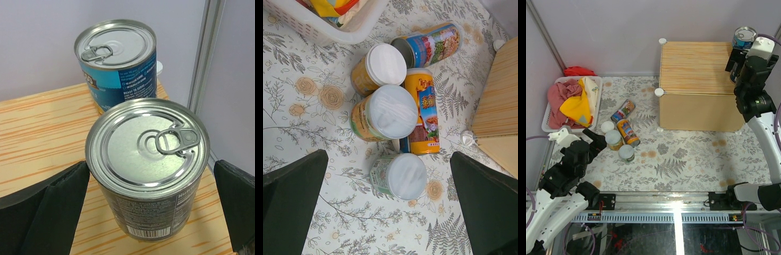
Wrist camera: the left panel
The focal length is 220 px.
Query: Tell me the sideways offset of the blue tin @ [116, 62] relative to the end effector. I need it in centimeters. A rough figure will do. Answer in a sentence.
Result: The side-to-side move that centers the gripper on the blue tin @ [116, 62] is 4 cm left.
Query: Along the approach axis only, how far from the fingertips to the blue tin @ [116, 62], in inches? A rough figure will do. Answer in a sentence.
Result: The forward offset of the blue tin @ [116, 62] from the gripper's fingertips along the gripper's pointing direction is 5 in.
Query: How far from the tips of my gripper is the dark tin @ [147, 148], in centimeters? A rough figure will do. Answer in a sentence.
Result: The distance separating the dark tin @ [147, 148] from the fingertips is 1 cm.
